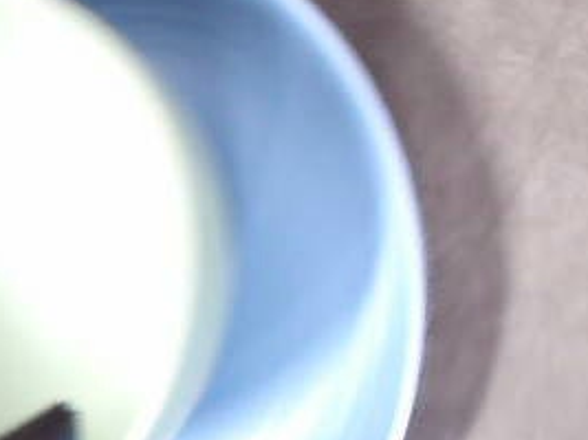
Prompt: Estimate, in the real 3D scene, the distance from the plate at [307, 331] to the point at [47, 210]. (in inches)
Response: 3.1 in

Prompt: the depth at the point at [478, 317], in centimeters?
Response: 22.9 cm

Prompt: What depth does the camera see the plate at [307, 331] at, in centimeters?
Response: 23.9 cm

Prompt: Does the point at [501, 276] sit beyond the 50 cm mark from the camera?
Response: no

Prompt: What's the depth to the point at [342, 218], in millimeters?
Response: 233 mm

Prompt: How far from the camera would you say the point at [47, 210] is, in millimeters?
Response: 264 mm

